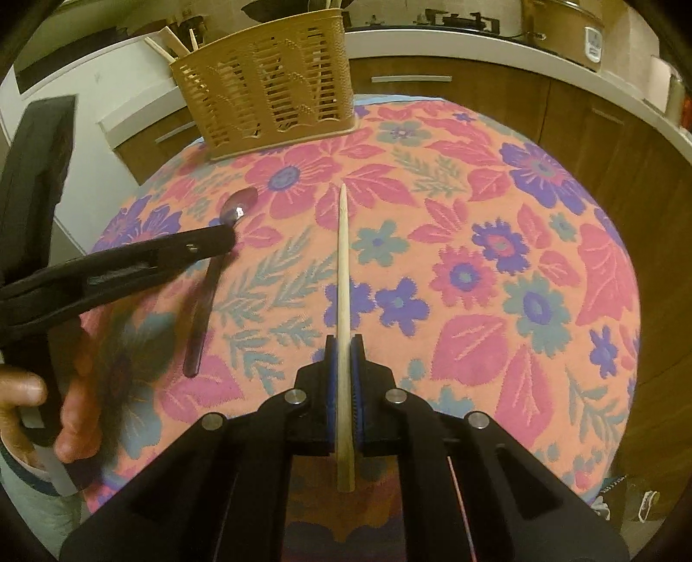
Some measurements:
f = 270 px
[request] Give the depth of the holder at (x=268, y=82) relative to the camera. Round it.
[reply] Approx. 20 centimetres
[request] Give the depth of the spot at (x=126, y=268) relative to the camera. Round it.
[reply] Approx. 8 centimetres
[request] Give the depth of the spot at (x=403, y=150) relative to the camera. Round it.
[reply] Approx. 22 centimetres
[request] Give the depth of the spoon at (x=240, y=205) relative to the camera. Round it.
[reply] Approx. 21 centimetres
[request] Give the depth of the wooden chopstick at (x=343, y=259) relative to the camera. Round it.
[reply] Approx. 16 centimetres
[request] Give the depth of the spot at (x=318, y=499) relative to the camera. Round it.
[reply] Approx. 9 centimetres
